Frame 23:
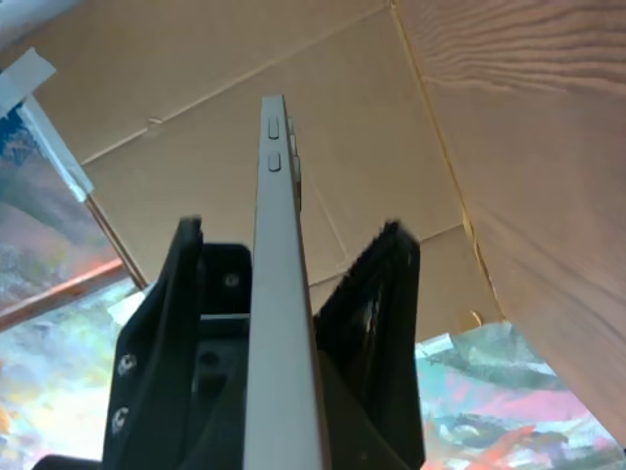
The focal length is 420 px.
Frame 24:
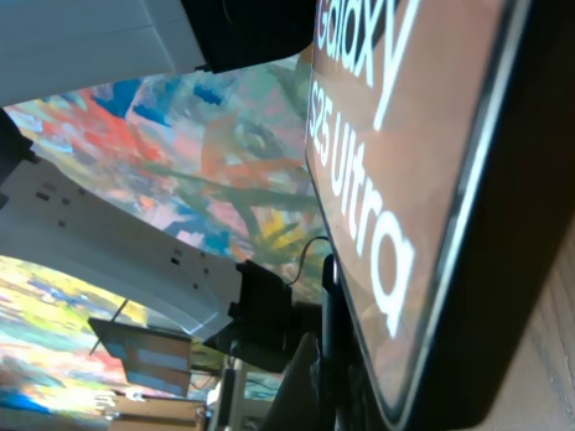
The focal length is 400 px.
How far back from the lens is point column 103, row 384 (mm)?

The camera sees point column 103, row 384 at a depth of 3082 mm.

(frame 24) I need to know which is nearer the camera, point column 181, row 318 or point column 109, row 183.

In the comparison between point column 181, row 318 and point column 109, row 183, the closer to the camera is point column 181, row 318.

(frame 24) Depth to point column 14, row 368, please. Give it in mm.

The photo places point column 14, row 368 at a depth of 2939 mm.

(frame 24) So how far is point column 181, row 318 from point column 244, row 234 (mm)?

Point column 181, row 318 and point column 244, row 234 sit about 995 mm from each other.

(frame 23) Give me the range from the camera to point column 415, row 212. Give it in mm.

Looking through the camera, point column 415, row 212 is about 761 mm away.

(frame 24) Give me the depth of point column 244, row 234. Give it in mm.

In camera coordinates, point column 244, row 234 has a depth of 1334 mm.

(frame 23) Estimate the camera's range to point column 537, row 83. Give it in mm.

Point column 537, row 83 appears at a camera distance of 356 mm.

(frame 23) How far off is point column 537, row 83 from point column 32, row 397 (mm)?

The Euclidean distance from point column 32, row 397 to point column 537, row 83 measures 1056 mm.

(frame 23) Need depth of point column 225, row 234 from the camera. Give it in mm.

The distance between the camera and point column 225, row 234 comes out to 759 mm.

